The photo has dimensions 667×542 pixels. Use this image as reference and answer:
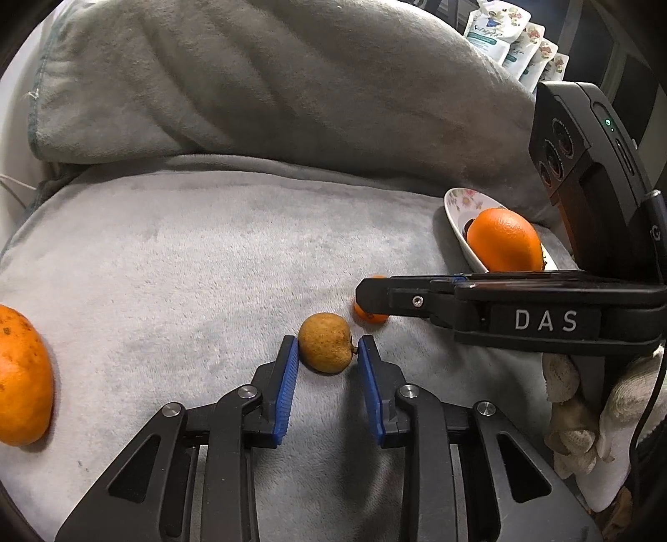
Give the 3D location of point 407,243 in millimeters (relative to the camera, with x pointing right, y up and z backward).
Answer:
(65, 27, -202)

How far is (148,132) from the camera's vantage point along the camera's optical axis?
0.512 feet

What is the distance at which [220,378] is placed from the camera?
4.14 inches

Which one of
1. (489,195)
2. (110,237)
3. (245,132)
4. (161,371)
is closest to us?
(161,371)

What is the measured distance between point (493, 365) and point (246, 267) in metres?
0.18

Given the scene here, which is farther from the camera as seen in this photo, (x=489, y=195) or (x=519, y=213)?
(x=519, y=213)

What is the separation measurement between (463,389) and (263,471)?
12.1 centimetres

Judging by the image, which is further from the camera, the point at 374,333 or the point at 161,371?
the point at 374,333

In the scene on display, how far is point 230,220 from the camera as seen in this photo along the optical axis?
0.17m

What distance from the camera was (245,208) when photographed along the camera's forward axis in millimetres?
179

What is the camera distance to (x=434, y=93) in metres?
0.17

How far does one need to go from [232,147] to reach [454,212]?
217 millimetres

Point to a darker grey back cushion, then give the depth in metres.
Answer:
[259,79], 0.149 metres

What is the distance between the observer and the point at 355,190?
0.23 meters

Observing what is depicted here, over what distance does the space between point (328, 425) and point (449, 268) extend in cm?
15.7

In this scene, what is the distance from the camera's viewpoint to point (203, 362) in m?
0.11

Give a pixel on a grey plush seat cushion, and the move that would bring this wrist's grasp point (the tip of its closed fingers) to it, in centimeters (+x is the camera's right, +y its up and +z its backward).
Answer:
(209,259), offset (-7.2, 4.6, -1.3)

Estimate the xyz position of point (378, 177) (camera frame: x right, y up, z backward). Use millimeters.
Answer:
(53, 108, -259)

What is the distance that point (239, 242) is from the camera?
15.7 centimetres
